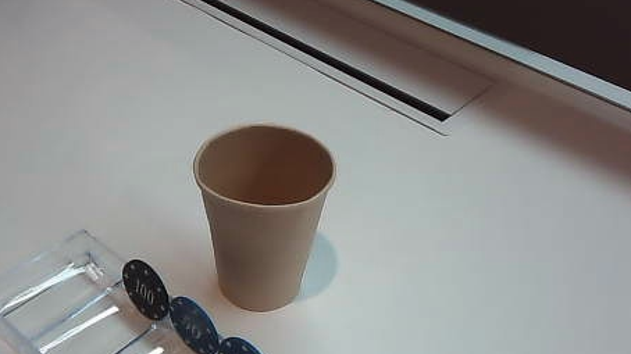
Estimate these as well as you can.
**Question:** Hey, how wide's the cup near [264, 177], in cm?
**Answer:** ~6.3 cm

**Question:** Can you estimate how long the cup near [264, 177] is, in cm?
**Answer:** ~10.5 cm

